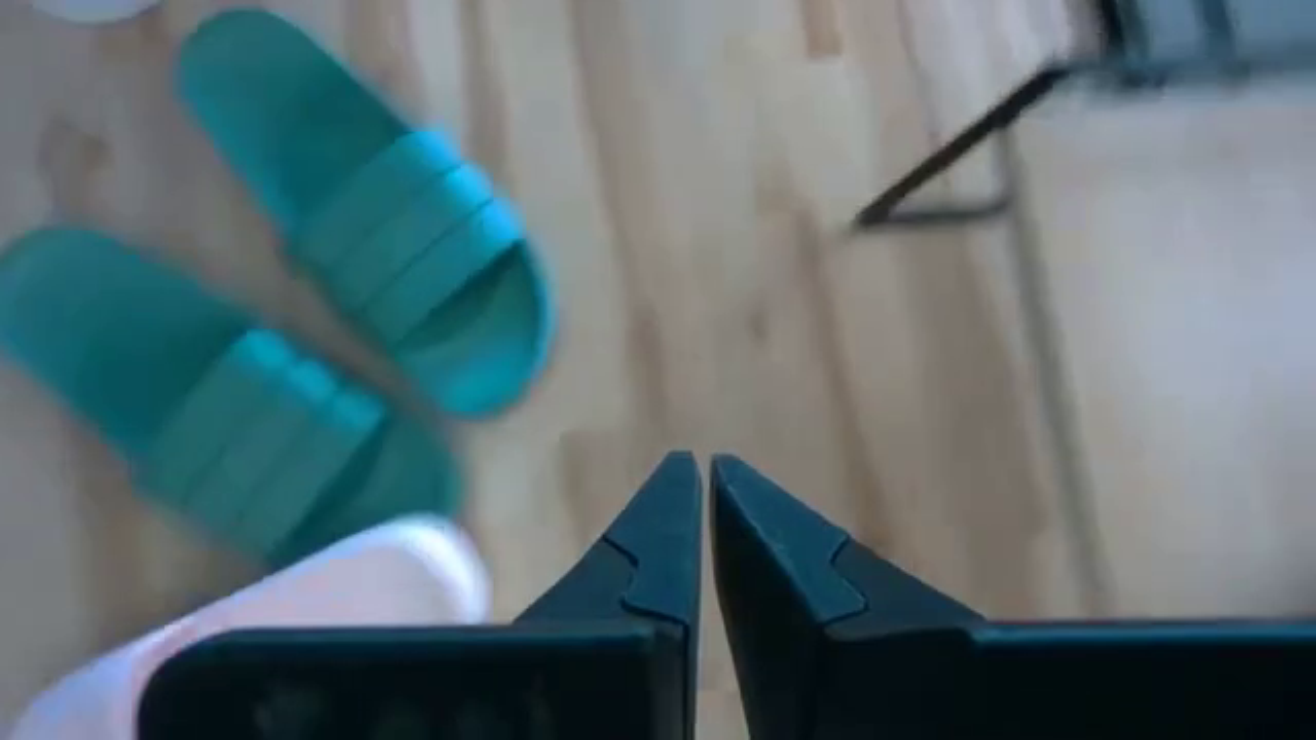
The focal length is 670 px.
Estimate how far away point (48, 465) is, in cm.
33.5
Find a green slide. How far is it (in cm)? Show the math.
Location: (399, 227)
Endpoints: (303, 268), (438, 133)
Size in pixels = sqrt((438 - 303)**2 + (268 - 133)**2) = 191 px
True size ~ 9.3 cm
Distance from the camera = focal length * true size / size in pixels = 670 * 9.3 / 191 = 32.6 cm
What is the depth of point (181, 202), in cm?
35.7
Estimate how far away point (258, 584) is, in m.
0.336
